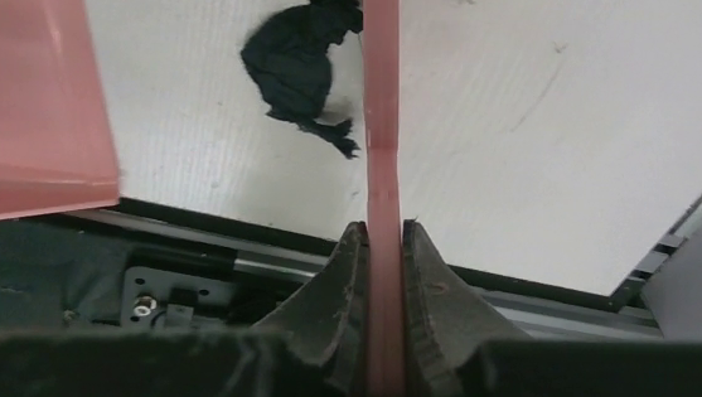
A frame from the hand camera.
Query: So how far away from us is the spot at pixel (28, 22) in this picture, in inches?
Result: 9.8 inches
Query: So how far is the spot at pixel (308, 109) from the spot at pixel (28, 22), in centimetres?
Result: 13.1 centimetres
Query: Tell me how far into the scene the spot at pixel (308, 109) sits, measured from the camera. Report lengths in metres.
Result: 0.277 metres
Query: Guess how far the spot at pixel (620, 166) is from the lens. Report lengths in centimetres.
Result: 31.3 centimetres
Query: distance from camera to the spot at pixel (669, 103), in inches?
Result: 11.2 inches
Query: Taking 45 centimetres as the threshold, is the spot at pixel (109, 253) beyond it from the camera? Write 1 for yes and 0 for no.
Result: 0
